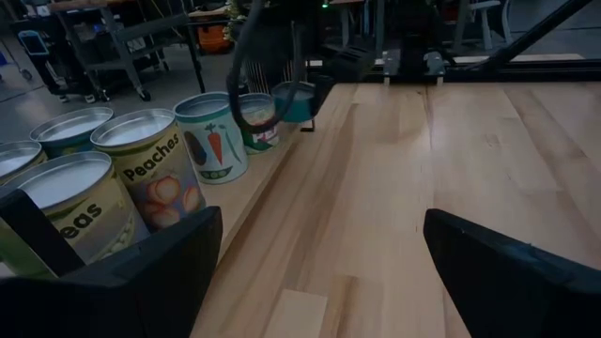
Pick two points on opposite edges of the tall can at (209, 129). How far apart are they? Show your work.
True size ≈ 9.8 cm
Endpoints: (198, 96), (227, 181)
Size in pixels = √((227 - 198)² + (181 - 96)²) = 90 px
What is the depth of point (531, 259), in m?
0.07
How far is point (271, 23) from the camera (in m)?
0.31
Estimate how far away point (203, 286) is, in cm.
9.0
